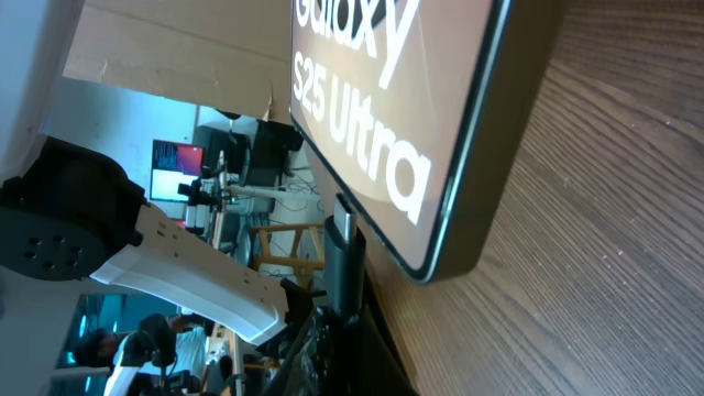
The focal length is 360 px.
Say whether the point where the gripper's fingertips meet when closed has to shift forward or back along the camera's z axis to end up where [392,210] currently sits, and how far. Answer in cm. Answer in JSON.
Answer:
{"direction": "back", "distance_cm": 4.0}

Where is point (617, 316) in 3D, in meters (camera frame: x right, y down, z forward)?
(0.180, 0.081, 0.237)

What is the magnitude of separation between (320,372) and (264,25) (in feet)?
2.736

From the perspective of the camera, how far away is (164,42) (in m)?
0.724

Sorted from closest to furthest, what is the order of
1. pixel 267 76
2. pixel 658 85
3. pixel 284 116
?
pixel 658 85, pixel 267 76, pixel 284 116

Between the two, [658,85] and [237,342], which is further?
[237,342]

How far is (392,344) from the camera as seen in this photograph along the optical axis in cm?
47.3

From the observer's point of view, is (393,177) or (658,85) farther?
(658,85)

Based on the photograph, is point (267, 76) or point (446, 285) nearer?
point (446, 285)

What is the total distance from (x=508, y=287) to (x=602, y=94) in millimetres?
173

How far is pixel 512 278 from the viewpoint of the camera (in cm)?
31.5

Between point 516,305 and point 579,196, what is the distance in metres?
0.107

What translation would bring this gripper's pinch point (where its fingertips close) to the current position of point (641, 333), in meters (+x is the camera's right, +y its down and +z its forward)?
(0.186, 0.052, 0.129)

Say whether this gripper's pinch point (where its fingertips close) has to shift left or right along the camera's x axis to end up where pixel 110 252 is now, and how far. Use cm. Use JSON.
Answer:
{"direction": "left", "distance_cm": 18.8}

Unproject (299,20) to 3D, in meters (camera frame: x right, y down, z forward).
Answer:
(-0.012, -0.044, 0.090)

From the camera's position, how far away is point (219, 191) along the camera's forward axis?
2.579m

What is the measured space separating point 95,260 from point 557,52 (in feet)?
1.337

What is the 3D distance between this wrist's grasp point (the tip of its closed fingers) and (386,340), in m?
0.425

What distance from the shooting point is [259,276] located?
0.414 metres

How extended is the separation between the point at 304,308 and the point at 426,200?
419 millimetres

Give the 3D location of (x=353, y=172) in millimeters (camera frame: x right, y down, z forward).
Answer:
(1, -4, 67)

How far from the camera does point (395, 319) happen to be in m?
0.471

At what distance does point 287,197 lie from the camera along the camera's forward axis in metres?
3.496

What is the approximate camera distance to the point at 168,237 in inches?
12.95

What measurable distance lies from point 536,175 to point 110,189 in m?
0.355

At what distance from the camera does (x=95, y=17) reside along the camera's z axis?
671 millimetres

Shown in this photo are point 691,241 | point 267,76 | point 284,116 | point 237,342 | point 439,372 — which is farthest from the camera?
point 237,342
